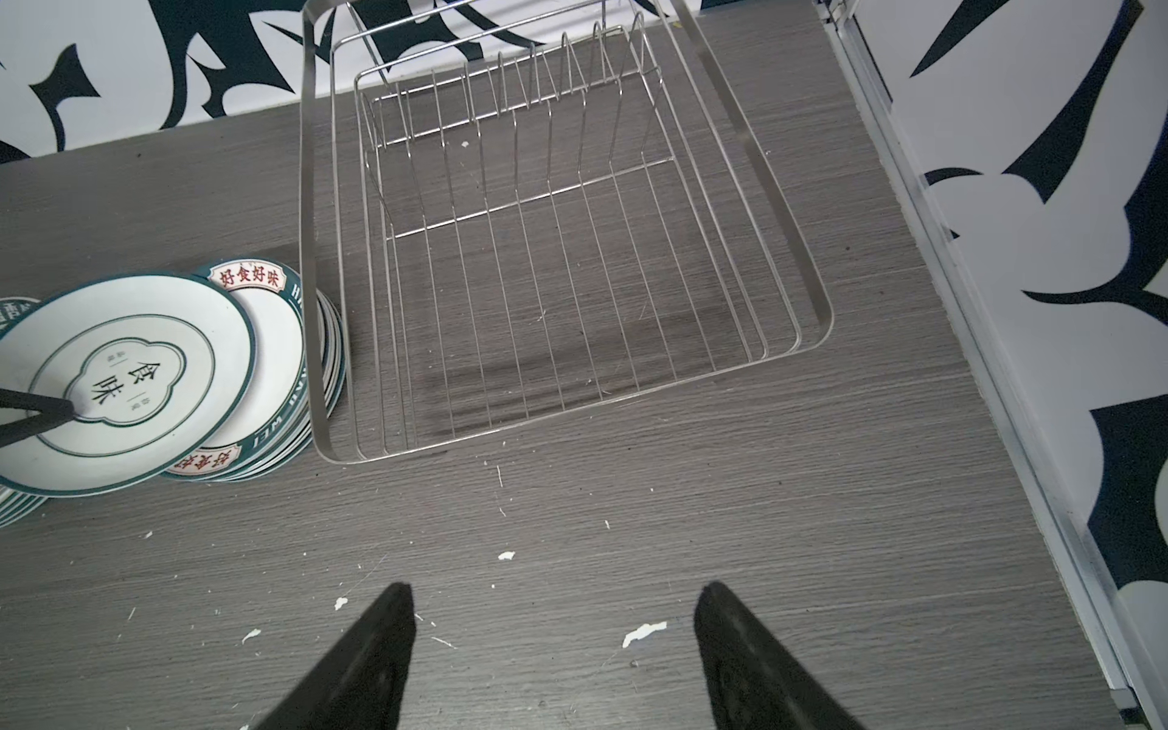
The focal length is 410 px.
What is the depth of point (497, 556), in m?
0.32
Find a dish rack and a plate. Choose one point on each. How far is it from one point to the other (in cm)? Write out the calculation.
Dish rack: pixel (545, 252), depth ≈ 39.0 cm
Plate: pixel (140, 345), depth ≈ 35.0 cm
Offset across the image ≈ 35.6 cm
Depth offset = 39.0 - 35.0 = 4.0 cm
Distance = sqrt(offset across the image^2 + depth offset^2) = sqrt(35.6^2 + 4.0^2) = 35.8 cm
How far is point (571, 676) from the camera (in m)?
0.29
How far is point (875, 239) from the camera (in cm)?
35.7
